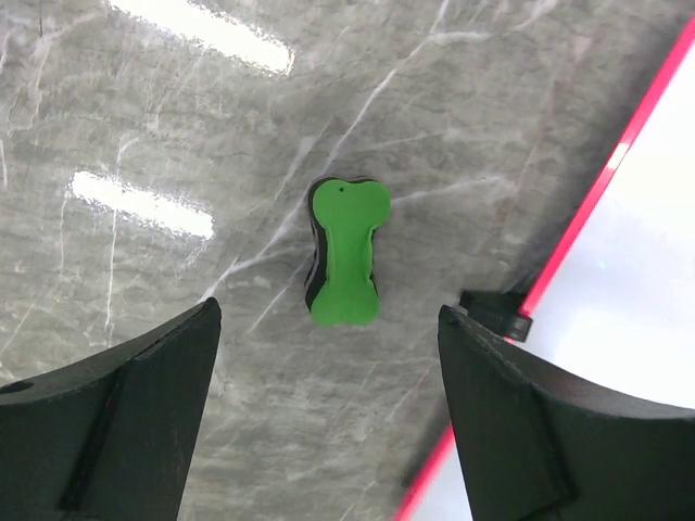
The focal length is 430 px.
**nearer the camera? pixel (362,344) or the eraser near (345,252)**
The eraser near (345,252).

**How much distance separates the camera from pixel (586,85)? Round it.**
Around 21 cm.

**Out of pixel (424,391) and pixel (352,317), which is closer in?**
Pixel (352,317).

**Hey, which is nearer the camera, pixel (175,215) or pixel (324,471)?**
Pixel (175,215).

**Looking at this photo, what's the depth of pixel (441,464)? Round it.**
Around 27 cm.

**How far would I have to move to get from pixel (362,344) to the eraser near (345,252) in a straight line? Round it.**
Around 7 cm.

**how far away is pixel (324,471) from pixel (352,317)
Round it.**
Around 12 cm.

